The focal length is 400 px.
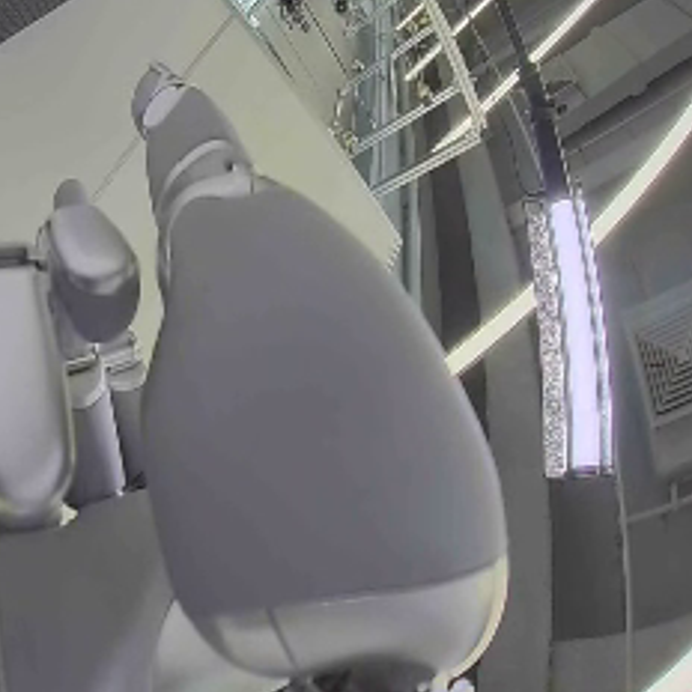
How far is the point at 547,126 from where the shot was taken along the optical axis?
69.3 centimetres

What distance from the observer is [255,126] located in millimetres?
1035

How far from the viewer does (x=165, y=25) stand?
2.607 ft

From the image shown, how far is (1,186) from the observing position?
0.58 metres

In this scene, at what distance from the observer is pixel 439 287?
2.81m

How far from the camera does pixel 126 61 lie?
29.16 inches

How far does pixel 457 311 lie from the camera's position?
269.1 cm

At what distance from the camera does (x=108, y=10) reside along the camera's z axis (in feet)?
2.23
